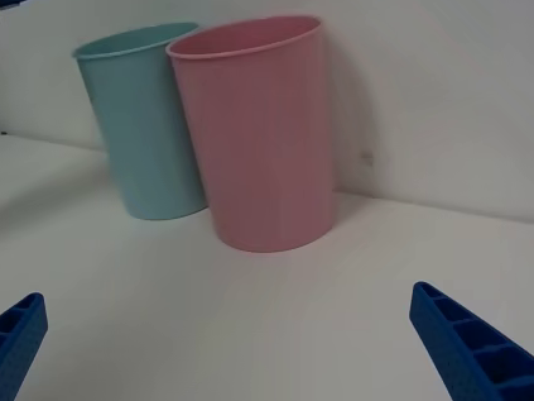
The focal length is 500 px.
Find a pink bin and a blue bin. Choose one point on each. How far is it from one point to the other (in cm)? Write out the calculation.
Pink bin: at (261, 134), depth ≈ 47.4 cm
Blue bin: at (150, 134), depth ≈ 58.8 cm
Gap in the image plane ≈ 12.3 cm
Depth gap = 58.8 − 47.4 = 11.4 cm
Distance = √(gap in the image plane² + depth gap²) = √(12.3² + 11.4²) = 16.8 cm
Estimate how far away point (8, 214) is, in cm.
74.2
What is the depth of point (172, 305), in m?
0.490
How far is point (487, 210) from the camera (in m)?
0.529
